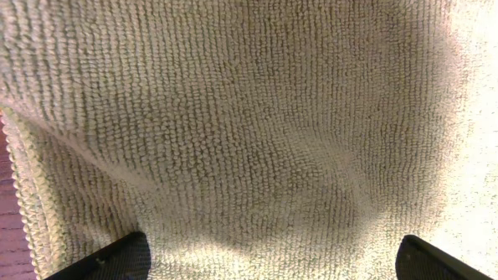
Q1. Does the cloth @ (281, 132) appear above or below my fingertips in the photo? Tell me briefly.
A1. In the photo, the cloth @ (281, 132) is above the fingertips.

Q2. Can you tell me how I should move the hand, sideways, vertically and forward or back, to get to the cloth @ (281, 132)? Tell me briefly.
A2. Shift 0.2in to the right, 1.4in up and 0.7in forward.

